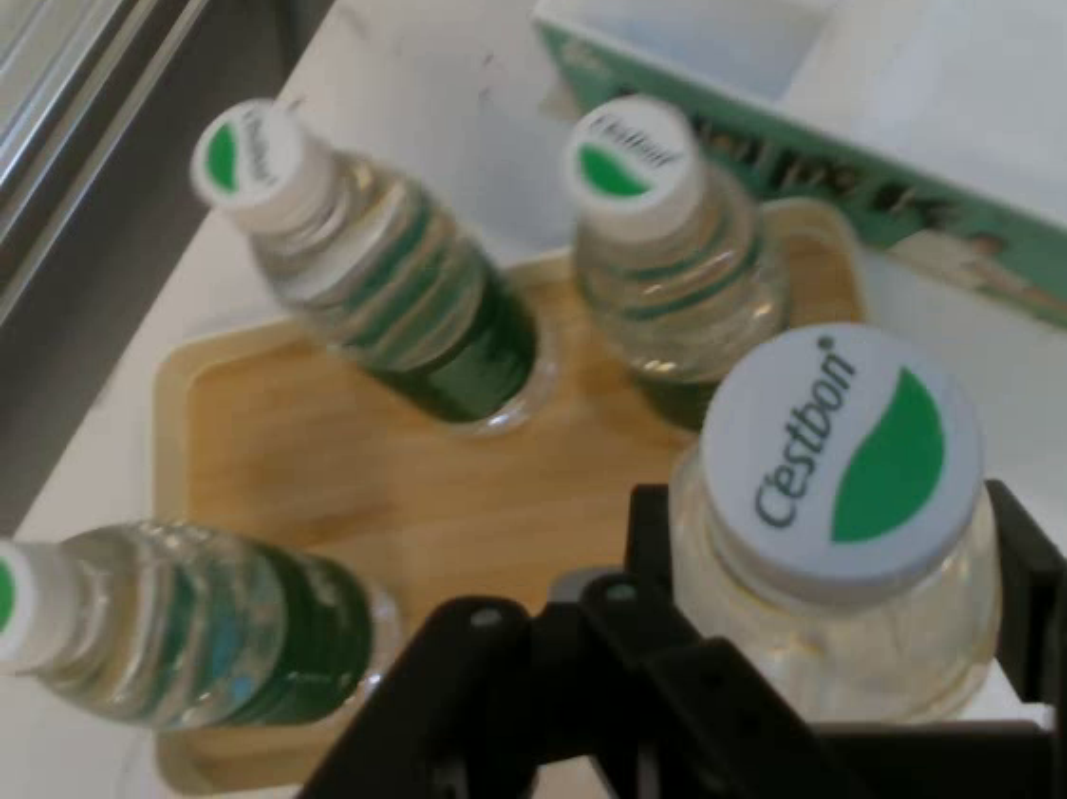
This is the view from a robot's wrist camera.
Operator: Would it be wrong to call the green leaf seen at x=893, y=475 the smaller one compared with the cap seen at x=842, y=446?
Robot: no
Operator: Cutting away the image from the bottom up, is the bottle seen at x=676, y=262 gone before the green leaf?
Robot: no
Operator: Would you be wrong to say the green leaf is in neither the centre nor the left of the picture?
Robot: no
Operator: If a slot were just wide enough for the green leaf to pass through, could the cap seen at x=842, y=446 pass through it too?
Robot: no
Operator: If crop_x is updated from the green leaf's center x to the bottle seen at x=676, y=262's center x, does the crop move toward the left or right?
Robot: left
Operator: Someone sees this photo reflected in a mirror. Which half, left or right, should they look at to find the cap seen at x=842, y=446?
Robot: left
